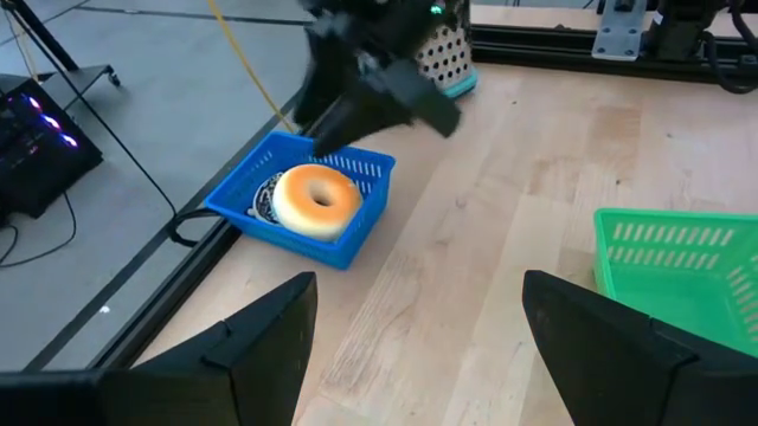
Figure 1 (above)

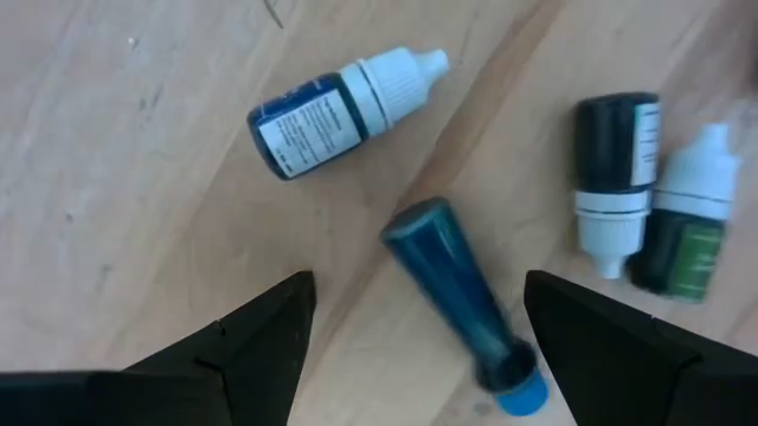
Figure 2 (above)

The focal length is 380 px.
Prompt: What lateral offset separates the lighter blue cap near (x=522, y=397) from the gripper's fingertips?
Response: 3.0 centimeters right.

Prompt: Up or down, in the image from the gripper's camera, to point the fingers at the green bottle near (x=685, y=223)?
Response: Up.

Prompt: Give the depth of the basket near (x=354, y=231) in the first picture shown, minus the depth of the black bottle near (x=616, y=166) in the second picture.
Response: 23.5 centimeters.

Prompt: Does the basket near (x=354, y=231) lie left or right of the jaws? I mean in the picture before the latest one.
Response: Left.

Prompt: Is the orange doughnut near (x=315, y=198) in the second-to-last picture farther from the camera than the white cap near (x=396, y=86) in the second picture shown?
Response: Yes.

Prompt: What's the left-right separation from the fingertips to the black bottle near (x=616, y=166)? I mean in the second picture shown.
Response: 4.8 centimeters right.

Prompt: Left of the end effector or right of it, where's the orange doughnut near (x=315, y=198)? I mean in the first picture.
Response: Left.

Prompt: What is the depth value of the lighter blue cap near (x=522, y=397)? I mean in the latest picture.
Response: Approx. 10.8 centimeters.

